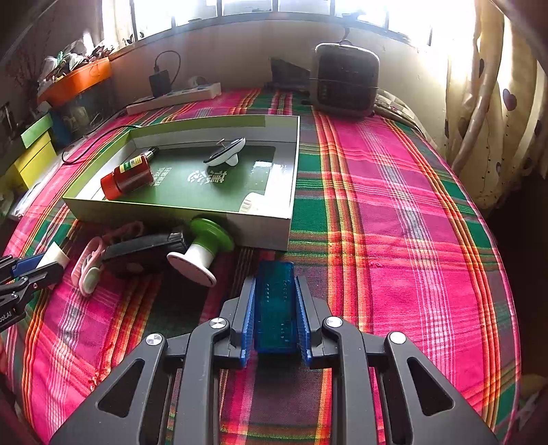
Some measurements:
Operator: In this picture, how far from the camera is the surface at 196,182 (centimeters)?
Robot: 19.1 cm.
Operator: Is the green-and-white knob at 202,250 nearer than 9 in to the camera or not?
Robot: Yes.
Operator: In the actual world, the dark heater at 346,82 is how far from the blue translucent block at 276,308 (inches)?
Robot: 13.7 in.
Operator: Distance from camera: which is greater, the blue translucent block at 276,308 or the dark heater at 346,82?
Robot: The dark heater.
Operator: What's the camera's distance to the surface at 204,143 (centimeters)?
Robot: 23.6 cm.
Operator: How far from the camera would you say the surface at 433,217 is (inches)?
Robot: 6.5 in.
